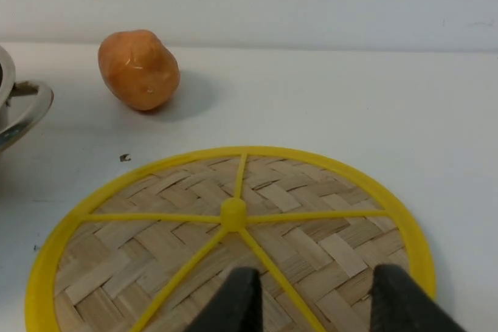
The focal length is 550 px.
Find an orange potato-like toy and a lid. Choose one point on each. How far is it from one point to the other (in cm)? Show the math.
Orange potato-like toy: at (139, 69), depth ≈ 43.2 cm
Lid: at (173, 238), depth ≈ 31.4 cm
Offset in the image plane ≈ 12.8 cm
Depth offset = 43.2 - 31.4 = 11.8 cm
Distance = √(offset in the image plane² + depth offset²) = √(12.8² + 11.8²) = 17.4 cm
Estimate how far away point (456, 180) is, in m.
0.39
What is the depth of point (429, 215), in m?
0.36
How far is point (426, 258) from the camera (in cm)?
31.1
